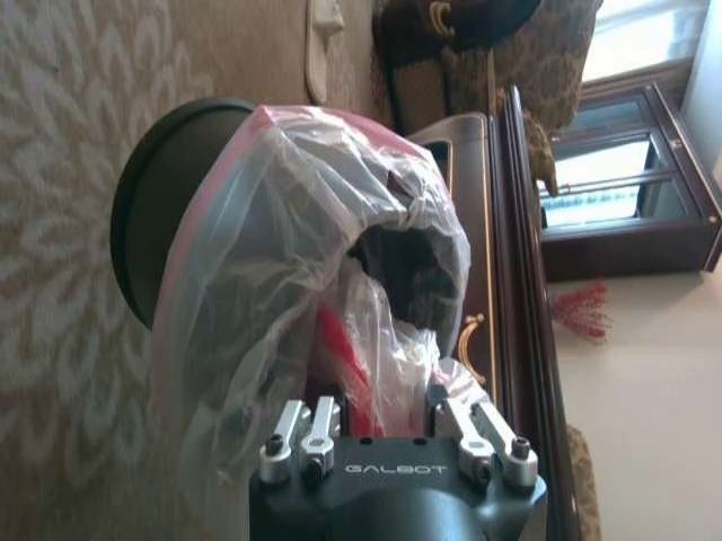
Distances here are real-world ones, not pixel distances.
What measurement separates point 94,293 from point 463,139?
969 millimetres

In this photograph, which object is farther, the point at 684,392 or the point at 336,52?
the point at 684,392

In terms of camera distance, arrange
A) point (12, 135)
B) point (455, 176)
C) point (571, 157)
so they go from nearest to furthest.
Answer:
point (12, 135)
point (455, 176)
point (571, 157)

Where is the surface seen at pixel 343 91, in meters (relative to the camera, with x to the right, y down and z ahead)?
(-0.067, -0.410, 1.094)

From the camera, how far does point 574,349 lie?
2819 mm

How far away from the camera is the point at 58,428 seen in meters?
0.35

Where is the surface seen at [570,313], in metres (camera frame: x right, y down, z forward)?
(1.606, 0.232, 2.869)

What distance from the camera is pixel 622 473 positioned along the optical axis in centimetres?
232.6

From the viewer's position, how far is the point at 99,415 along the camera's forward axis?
383 mm

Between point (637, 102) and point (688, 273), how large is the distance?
4.706 ft

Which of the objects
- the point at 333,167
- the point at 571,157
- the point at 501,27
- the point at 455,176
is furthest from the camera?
the point at 571,157

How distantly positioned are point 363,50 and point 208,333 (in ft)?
4.14

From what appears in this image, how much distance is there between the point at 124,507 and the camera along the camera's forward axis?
1.327 ft

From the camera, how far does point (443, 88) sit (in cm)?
146.5

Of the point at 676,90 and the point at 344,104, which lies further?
the point at 676,90

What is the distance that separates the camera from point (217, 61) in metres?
0.58

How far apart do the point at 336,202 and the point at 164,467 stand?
1.316ft

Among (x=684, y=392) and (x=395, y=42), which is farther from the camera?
(x=684, y=392)

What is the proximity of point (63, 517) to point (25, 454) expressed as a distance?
0.06m

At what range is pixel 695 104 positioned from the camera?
3369mm

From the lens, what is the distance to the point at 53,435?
1.125ft

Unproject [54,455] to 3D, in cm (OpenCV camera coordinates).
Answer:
(-29.3, 12.8, 34.3)

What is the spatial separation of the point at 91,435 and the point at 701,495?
301.6 cm
